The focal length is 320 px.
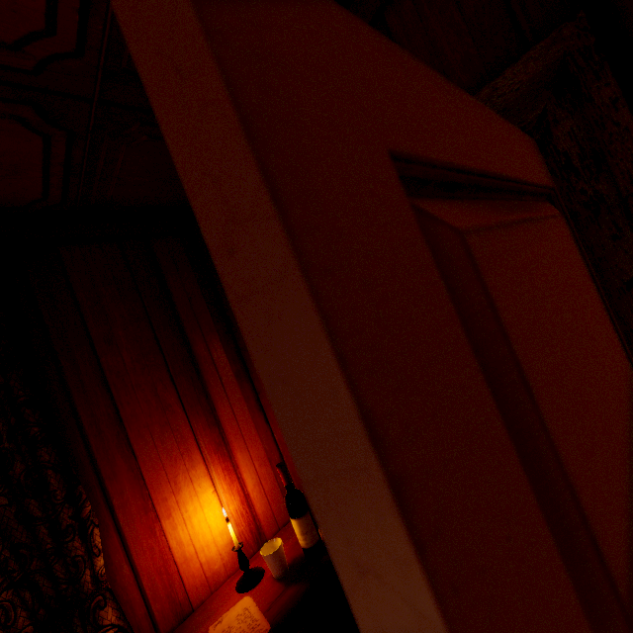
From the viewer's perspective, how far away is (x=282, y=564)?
154 centimetres

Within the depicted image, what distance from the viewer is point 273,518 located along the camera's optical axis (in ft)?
6.38

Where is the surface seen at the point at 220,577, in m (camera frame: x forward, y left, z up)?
(1.67, 0.51, -1.38)

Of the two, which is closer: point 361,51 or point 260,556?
point 361,51

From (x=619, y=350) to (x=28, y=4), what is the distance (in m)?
1.68

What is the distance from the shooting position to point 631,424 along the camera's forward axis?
55 cm

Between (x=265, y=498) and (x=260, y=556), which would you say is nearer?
(x=260, y=556)

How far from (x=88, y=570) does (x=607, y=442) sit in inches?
69.6

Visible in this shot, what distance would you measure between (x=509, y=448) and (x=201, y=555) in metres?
1.97

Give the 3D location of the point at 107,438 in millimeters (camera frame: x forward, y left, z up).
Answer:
(1543, 1020, -595)

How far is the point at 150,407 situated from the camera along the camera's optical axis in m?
1.70

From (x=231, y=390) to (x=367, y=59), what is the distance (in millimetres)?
1959

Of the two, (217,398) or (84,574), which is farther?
(217,398)

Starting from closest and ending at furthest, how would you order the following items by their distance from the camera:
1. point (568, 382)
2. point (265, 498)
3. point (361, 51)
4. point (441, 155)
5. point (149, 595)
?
point (361, 51) → point (441, 155) → point (568, 382) → point (149, 595) → point (265, 498)

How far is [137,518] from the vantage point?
1.53 meters

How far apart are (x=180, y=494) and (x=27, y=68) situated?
1.84 meters

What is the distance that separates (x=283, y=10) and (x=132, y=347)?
1.85 metres

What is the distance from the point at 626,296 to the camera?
81 centimetres

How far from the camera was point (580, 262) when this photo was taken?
72cm

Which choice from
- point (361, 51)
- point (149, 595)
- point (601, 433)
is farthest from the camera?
point (149, 595)

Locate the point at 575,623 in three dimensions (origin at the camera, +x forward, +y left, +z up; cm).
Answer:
(22, -18, -21)

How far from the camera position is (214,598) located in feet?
5.18

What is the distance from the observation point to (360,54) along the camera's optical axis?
27 cm
